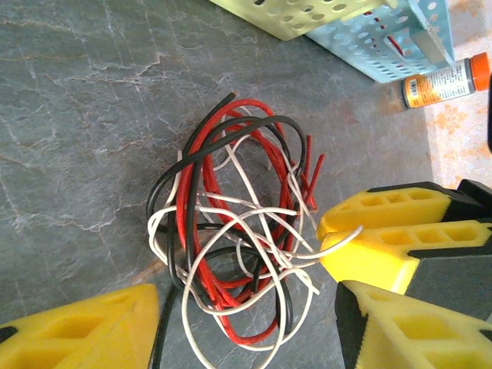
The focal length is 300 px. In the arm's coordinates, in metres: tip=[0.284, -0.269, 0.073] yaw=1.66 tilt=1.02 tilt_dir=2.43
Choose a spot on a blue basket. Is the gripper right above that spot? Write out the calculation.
Blue basket: at (364, 40)
Going straight down, the gripper lands at: (179, 287)
Error right in the picture ≈ 0.179 m
Error up in the picture ≈ 0.192 m
Picture right, in the arm's axes = (cos(yaw), sin(yaw)) = (cos(1.66), sin(1.66)) = (-0.089, 0.996)
Picture up, in the arm's axes = (-sin(yaw), cos(yaw)) = (-0.996, -0.089)
Move = error right × picture right + error up × picture up = 0.179 × (-0.089, 0.996) + 0.192 × (-0.996, -0.089) = (-0.207, 0.161) m
Target = tip + move = (0.284, -0.269) + (-0.207, 0.161) = (0.077, -0.108) m
Length of the move = √((-0.207)² + 0.161²) = 0.262 m
Lined up (within 0.02 m)? 0.262 ≥ 0.02, so no
